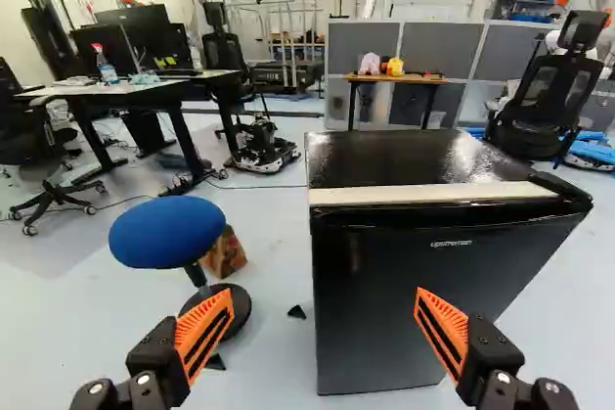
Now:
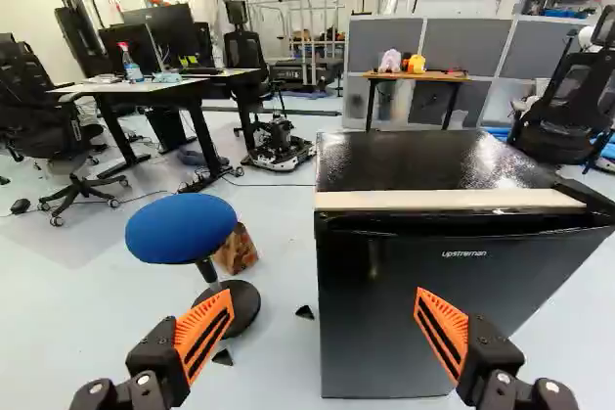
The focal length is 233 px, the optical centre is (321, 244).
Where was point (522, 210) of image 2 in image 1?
[502, 201]
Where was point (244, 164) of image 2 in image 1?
[228, 167]
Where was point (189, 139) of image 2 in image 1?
[168, 142]
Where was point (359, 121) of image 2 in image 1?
[341, 122]
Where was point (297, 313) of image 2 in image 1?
[289, 314]
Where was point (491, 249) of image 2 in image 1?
[475, 238]
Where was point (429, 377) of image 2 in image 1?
[421, 368]
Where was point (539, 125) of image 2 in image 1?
[511, 124]
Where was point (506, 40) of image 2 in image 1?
[479, 44]
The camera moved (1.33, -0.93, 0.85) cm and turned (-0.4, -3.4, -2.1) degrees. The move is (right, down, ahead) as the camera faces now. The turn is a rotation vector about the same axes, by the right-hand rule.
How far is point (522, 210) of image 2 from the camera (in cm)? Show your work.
Match in image 1: (502, 201)
Lens distortion: small
Corrected for the turn = (502, 201) rotated by (0.4, 3.4, 2.1) degrees = (527, 204)
Shift in y = 204 - 210 = -6 px, too small to triangulate
Depth by eye ≈ 33.6 cm
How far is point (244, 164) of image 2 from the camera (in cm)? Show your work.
Match in image 1: (228, 167)
Lens distortion: small
Corrected for the turn = (228, 167) rotated by (0.4, 3.4, 2.1) degrees = (246, 164)
Shift in x = 246 - 244 = 2 px, too small to triangulate
Depth by eye ≈ 241.3 cm
